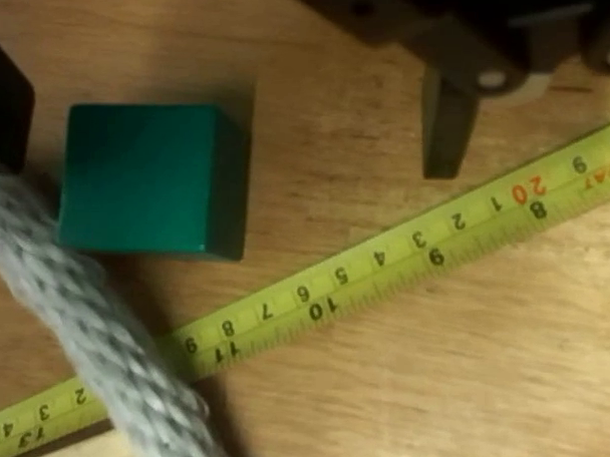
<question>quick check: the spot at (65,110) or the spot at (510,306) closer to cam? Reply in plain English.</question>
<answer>The spot at (510,306) sits closer.</answer>
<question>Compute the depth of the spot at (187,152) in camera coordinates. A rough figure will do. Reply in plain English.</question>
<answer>The camera is 16 centimetres from the spot at (187,152).</answer>
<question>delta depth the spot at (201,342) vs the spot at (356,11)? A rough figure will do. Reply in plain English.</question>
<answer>It's 8 centimetres farther away.</answer>
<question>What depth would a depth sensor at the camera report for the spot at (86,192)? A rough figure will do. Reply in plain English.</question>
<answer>About 16 centimetres from the camera.</answer>
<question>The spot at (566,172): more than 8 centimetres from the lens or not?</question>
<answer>yes</answer>
